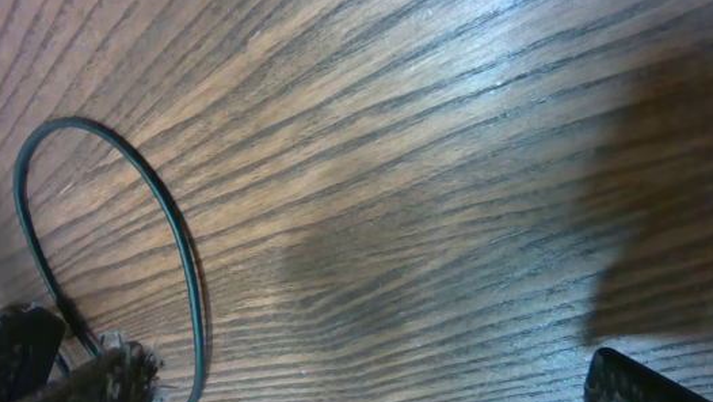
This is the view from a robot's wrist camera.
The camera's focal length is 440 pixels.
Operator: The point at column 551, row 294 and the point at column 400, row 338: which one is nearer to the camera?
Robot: point at column 551, row 294
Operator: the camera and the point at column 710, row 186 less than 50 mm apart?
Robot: No.
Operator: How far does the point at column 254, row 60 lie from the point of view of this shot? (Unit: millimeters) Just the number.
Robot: 121
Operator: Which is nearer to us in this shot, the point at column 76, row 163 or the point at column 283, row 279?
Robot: point at column 283, row 279
